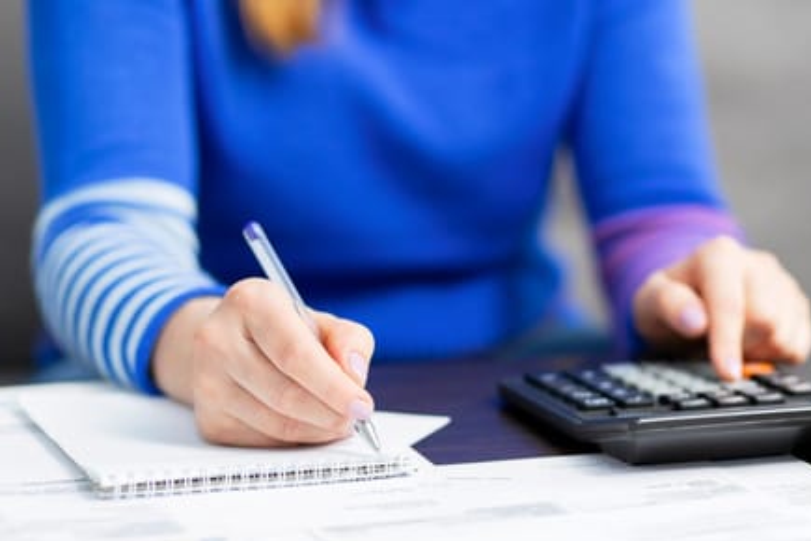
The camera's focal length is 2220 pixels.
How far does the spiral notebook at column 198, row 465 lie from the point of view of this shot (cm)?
93 cm.
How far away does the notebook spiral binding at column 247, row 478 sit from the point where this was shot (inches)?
37 in.
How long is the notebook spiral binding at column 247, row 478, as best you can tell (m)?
0.13 m.
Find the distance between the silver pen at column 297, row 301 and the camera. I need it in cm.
99 cm.
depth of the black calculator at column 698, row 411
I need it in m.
0.97 m.
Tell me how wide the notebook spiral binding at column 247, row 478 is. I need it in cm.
1 cm.
